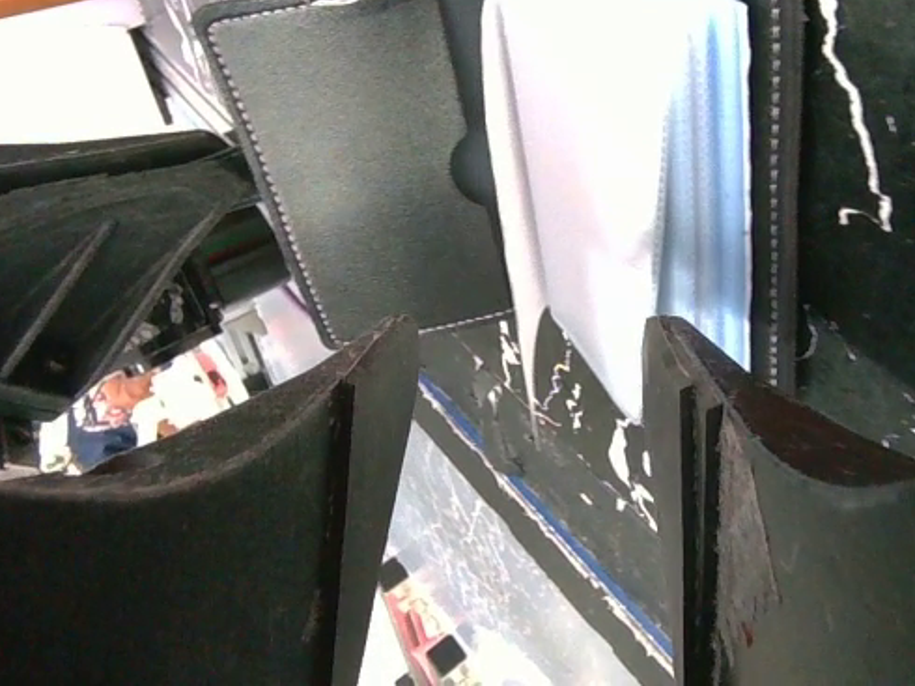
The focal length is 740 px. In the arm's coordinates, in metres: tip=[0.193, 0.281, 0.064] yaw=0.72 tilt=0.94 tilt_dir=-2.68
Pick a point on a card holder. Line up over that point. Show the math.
Card holder: pixel (350, 79)
Where the gripper would land: (619, 279)
Gap right in the image: about -0.077 m
Gap up in the image: about 0.025 m
Image right, in the arm's axes = (cos(yaw), sin(yaw)) = (cos(0.72), sin(0.72)) = (0.752, 0.659)
Image up, in the arm's axes = (-sin(yaw), cos(yaw)) = (-0.659, 0.752)
Move = gap right * image right + gap up * image up = -0.077 * (0.752, 0.659) + 0.025 * (-0.659, 0.752) = (-0.074, -0.032) m
New position = tip + move = (0.193, 0.281) + (-0.074, -0.032) = (0.119, 0.249) m
Distance to move = sqrt((-0.074)^2 + (-0.032)^2) = 0.081 m
Lined up before moving (within 0.02 m)? 0.081 >= 0.02, so no
